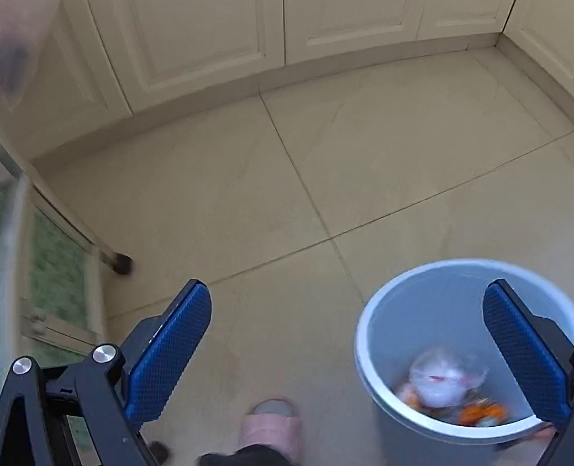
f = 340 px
The camera sees the point at [313, 187] at a depth of 751mm.
The segment joining the point at [237, 187] and the point at [232, 127] has a length of 186mm.
The z-distance from the camera to the point at [135, 258] is 701mm.
The z-distance from the camera to the point at [232, 127] is 842mm.
The point at [280, 222] has a depth from the camera of 719mm.
The direct distance between the point at [460, 233] and the point at [135, 258] works out to 712mm.
The point at [313, 187] and the point at [207, 127] are 334mm apart.
